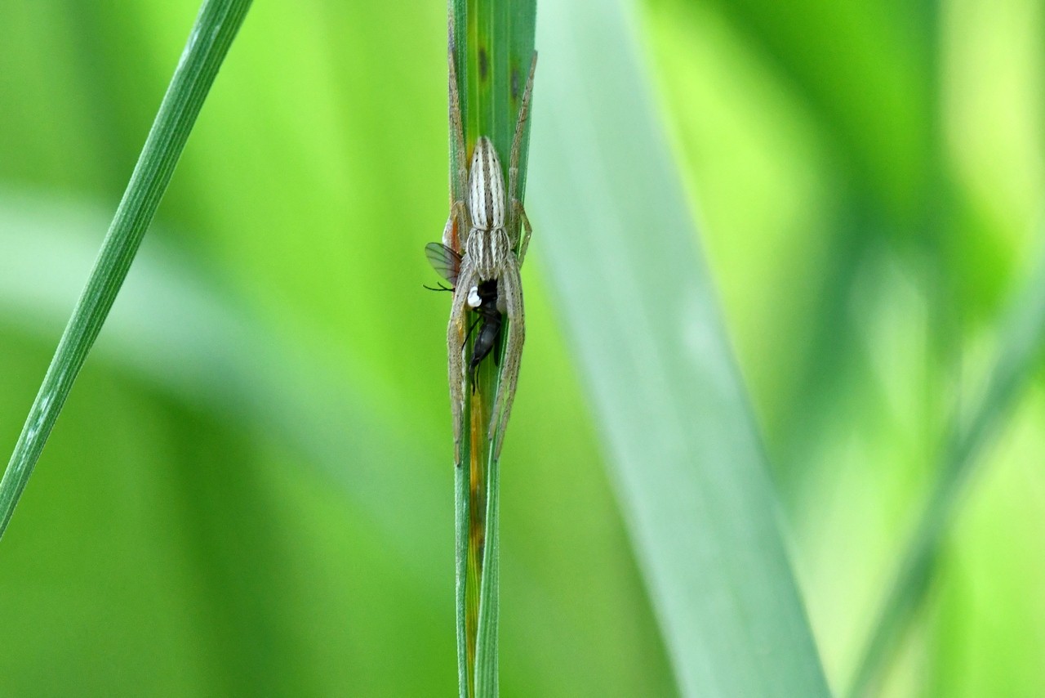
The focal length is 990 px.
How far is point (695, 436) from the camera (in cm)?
5.7
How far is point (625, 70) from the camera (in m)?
0.06
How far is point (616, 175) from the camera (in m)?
0.06
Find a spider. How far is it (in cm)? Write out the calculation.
Pixel: (487, 257)
Endpoints: (452, 52), (496, 458)
Size in the image = sqrt((496 - 452)^2 + (458 - 52)^2) = 408 px
Actual size ≈ 2.5 cm
Distance = focal length * actual size / size in the image = 990 * 2.5 / 408 = 6.1 cm
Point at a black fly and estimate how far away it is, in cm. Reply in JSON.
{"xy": [474, 302], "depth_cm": 6.2}
